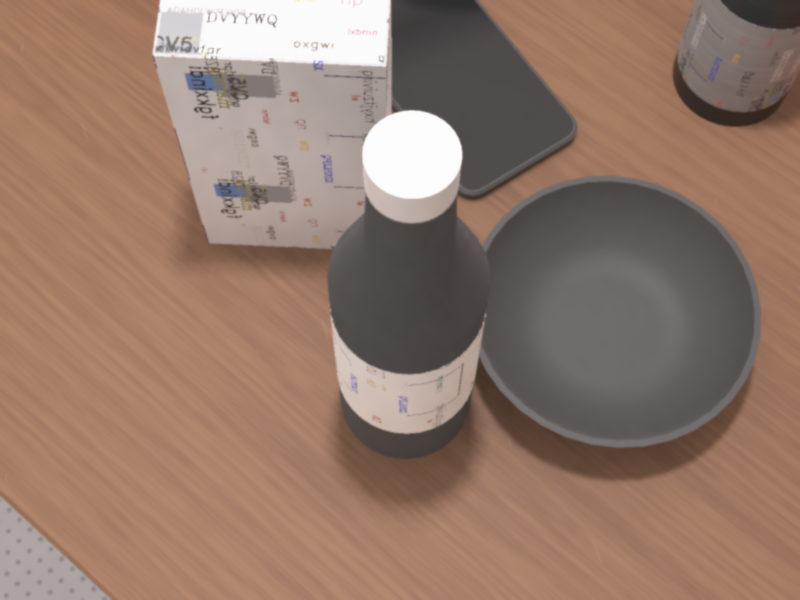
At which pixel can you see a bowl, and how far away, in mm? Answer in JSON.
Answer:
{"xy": [617, 311], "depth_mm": 636}

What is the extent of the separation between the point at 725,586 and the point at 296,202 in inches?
9.99

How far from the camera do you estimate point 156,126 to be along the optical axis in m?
0.68

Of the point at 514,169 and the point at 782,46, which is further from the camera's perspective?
the point at 514,169

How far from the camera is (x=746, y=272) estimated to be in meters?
0.61

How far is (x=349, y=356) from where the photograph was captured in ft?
1.69

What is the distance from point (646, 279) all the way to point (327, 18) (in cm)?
22.0

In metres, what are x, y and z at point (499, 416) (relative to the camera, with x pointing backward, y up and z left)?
(-0.620, -0.053, -0.046)

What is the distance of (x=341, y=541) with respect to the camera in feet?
1.96

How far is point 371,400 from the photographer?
1.790 feet

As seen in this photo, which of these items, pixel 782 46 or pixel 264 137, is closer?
pixel 264 137

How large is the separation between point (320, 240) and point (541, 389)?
126 millimetres

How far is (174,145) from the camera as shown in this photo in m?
0.67

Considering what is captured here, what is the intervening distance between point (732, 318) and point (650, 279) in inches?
1.78

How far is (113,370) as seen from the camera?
62.8cm

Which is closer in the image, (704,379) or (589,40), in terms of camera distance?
(704,379)

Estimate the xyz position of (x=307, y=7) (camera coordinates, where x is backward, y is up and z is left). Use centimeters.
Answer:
(-50.8, 11.0, 3.5)

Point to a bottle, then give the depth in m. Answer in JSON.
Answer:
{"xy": [408, 293], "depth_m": 0.461}

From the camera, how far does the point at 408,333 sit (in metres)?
0.48
